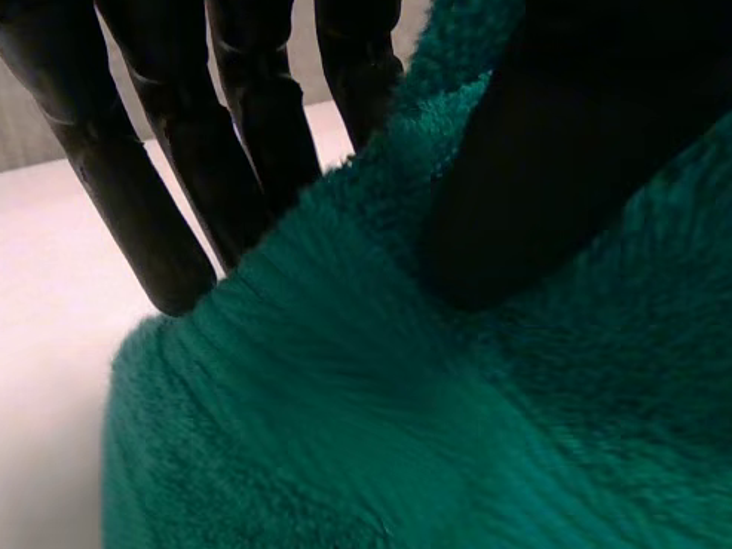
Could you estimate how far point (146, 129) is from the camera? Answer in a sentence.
The camera sees point (146, 129) at a depth of 63.4 centimeters.
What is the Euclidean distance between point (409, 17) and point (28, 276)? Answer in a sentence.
In the real scene, point (409, 17) and point (28, 276) are separated by 69.6 centimeters, point to point.
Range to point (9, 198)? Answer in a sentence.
The distance between the camera and point (9, 198) comes out to 46.6 centimeters.
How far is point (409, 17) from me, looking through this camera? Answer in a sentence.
The camera sees point (409, 17) at a depth of 85.5 centimeters.
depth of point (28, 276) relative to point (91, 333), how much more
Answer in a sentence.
Seen from the camera, point (28, 276) lies further off than point (91, 333) by about 6.3 centimeters.
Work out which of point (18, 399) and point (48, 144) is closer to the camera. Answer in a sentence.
Of the two, point (18, 399) and point (48, 144), the one nearest the camera is point (18, 399).
